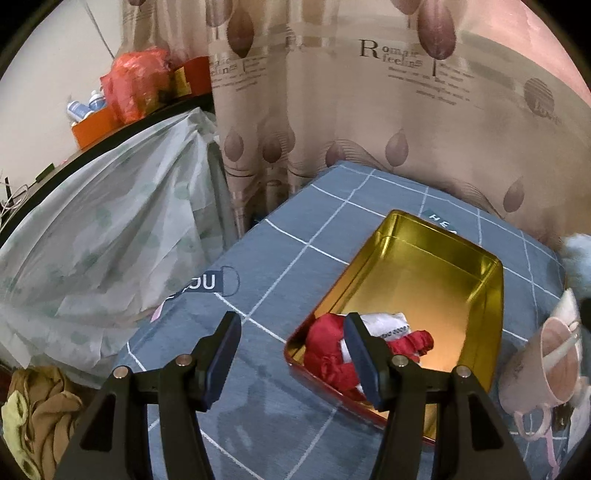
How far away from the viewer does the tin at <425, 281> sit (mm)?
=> approx. 249mm
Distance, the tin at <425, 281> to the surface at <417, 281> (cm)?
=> approx. 1.2cm
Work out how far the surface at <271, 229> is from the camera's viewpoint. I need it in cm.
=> approx. 31.9cm
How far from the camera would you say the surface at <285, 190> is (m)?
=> approx. 0.680m
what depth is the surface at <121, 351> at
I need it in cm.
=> approx. 19.1cm
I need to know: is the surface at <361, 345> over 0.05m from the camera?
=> yes
